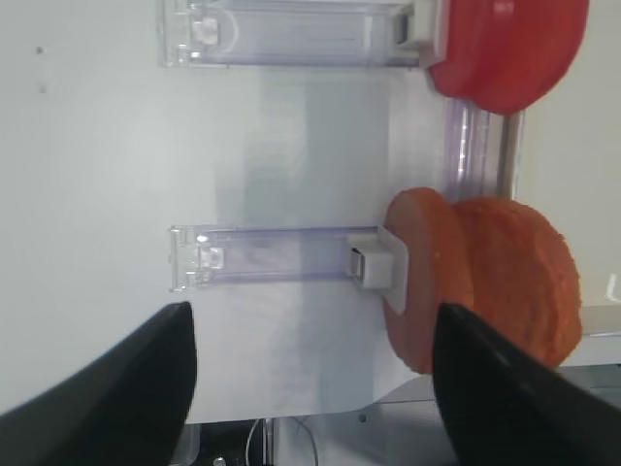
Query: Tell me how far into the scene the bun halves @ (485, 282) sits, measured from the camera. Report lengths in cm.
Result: 24.9 cm
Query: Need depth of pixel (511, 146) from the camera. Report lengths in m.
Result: 0.291 m
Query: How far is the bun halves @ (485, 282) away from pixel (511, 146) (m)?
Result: 0.093 m
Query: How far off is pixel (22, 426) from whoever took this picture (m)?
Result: 0.067 m
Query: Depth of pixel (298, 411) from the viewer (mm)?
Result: 315 mm
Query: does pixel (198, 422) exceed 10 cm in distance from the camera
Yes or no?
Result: yes
